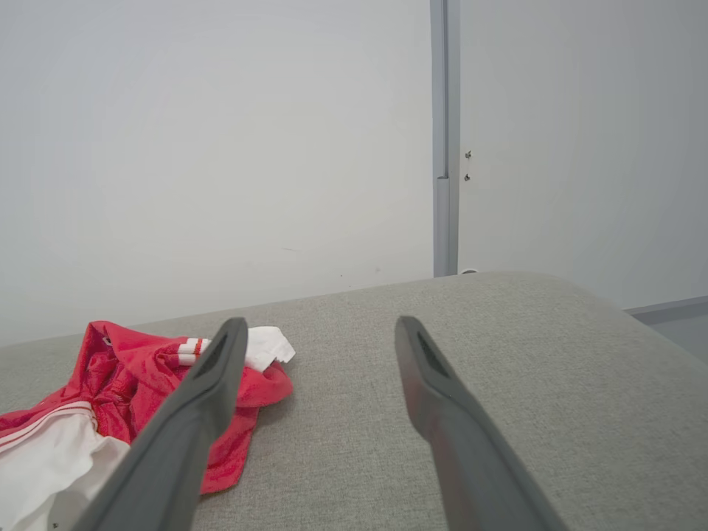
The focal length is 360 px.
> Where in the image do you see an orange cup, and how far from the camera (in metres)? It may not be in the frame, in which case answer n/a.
n/a
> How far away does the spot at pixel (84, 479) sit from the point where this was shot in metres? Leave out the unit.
0.177
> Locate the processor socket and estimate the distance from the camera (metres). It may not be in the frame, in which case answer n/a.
n/a
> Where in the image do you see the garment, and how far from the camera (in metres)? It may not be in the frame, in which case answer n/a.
(114, 383), 0.238 m
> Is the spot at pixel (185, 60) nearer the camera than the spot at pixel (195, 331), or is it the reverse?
spot at pixel (195, 331)
